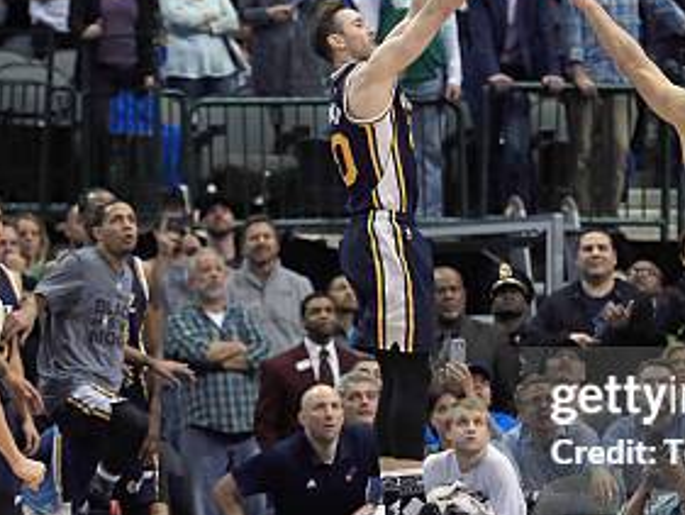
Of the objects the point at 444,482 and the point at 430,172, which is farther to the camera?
the point at 430,172

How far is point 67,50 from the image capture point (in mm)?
20394

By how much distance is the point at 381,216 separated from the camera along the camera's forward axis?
13608mm

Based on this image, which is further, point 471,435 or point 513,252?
point 513,252

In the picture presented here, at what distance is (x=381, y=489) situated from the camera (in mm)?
14662

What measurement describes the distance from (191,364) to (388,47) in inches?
178

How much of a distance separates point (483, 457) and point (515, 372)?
2.02m

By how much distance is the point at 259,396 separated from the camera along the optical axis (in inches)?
665

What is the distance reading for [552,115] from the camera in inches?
774

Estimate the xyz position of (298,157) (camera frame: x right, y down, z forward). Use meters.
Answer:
(-0.30, -0.69, 19.51)

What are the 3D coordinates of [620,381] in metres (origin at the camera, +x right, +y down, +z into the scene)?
(1.65, 0.74, 16.76)

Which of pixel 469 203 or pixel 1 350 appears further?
pixel 469 203

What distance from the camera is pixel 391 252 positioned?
13.6 metres

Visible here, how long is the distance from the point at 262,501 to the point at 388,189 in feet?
13.0

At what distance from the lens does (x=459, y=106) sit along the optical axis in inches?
749

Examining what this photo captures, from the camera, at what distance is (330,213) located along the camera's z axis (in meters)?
19.5

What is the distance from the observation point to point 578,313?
17.2m

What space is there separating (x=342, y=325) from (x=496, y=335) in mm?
1023

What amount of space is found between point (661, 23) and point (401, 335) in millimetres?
6872

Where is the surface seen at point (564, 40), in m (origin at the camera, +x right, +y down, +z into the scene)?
(1.55, -1.52, 19.82)

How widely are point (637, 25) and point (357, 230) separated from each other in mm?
6545
